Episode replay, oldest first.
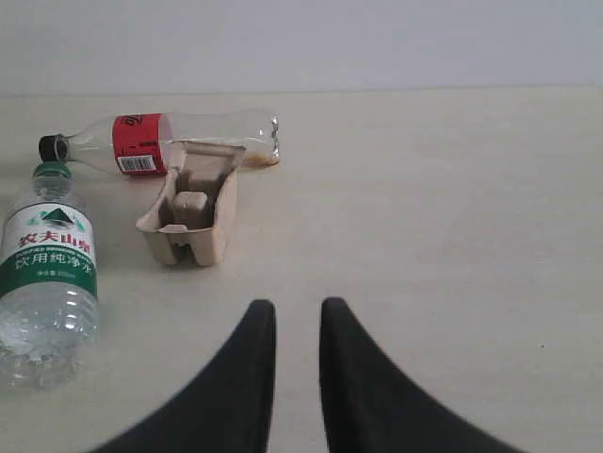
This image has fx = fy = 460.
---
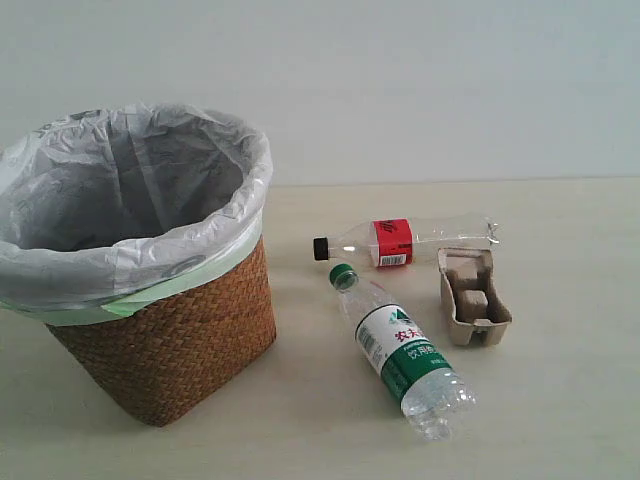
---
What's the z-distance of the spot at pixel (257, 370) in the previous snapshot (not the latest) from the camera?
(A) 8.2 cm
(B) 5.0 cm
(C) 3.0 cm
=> A
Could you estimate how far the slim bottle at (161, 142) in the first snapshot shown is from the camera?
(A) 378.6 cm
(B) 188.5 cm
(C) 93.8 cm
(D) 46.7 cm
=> D
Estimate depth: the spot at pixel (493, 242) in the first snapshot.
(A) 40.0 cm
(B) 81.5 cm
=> A
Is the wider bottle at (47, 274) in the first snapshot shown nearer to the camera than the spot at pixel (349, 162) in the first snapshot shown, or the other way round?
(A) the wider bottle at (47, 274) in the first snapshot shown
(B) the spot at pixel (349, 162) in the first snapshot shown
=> A
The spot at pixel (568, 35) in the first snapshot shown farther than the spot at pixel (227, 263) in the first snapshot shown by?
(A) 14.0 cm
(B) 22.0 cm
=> B
